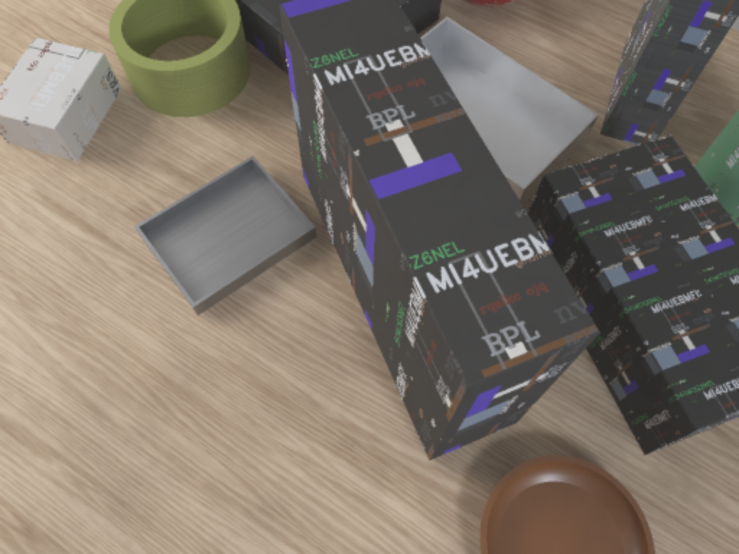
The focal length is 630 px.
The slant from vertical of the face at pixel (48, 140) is 0 degrees.
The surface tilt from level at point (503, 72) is 90 degrees.
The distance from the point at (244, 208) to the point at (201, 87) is 97 mm.
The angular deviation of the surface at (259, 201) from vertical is 90 degrees.
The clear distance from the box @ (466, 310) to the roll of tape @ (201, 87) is 91 mm.
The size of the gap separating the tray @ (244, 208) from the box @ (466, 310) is 8 mm.
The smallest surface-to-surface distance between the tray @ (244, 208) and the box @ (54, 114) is 83 mm.
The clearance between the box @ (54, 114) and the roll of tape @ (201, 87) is 8 mm.
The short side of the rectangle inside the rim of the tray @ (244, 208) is 70 mm.
